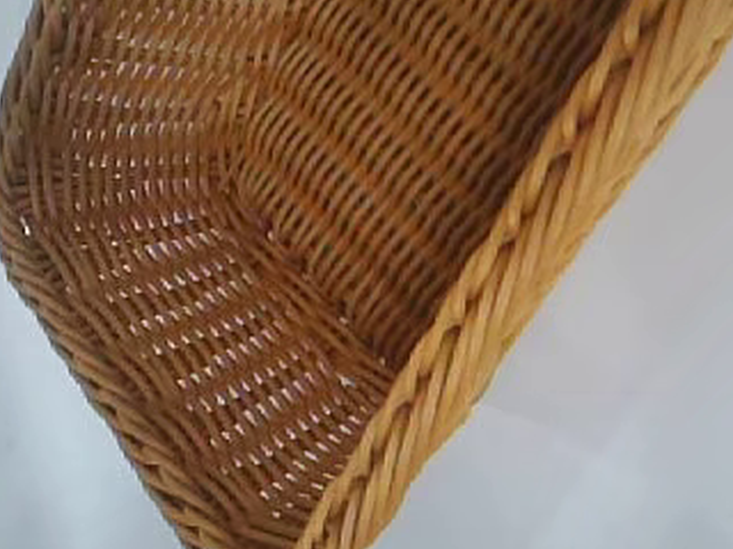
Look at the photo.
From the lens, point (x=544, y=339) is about 32 cm away.
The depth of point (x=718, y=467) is 29 cm.
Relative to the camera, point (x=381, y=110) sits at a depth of 35 cm.
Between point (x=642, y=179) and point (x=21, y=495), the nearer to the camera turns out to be point (x=642, y=179).
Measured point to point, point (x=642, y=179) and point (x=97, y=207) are 17 cm apart.
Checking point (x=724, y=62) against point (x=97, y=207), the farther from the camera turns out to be point (x=97, y=207).
